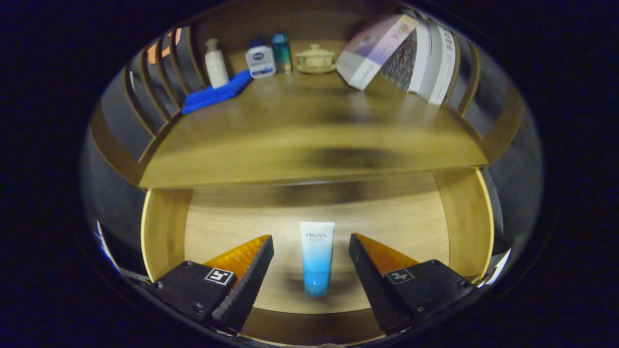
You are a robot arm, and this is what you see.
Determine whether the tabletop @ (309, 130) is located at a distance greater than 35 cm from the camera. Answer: No.
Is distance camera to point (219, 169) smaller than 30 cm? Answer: Yes.
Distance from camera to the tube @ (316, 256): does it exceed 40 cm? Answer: No.
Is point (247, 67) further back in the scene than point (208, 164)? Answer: Yes.
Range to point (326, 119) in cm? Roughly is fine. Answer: Close to 16 cm.
